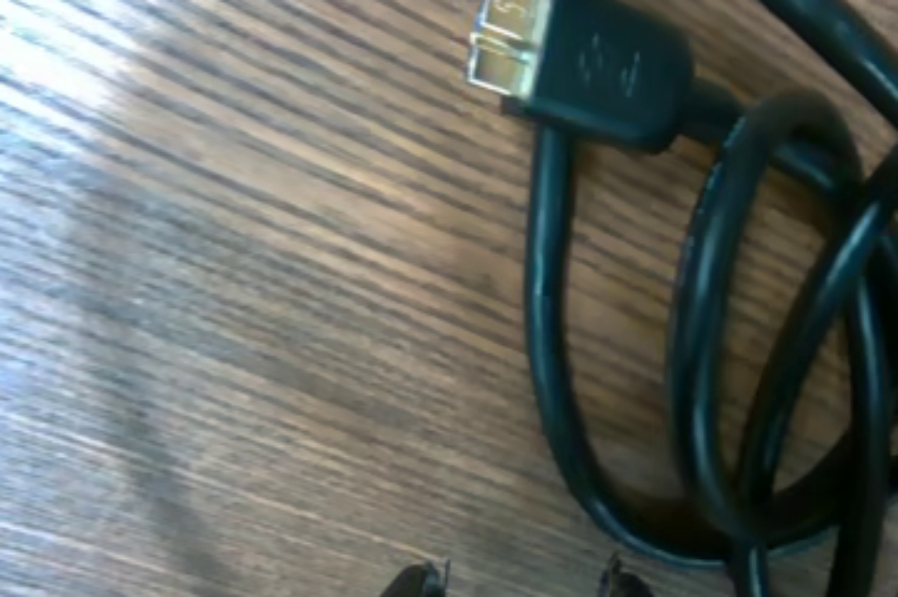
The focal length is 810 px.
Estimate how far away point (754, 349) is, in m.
0.127
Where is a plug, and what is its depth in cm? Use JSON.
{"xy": [588, 65], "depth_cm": 9.8}
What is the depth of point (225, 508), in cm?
11.4
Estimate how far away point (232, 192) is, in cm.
10.6
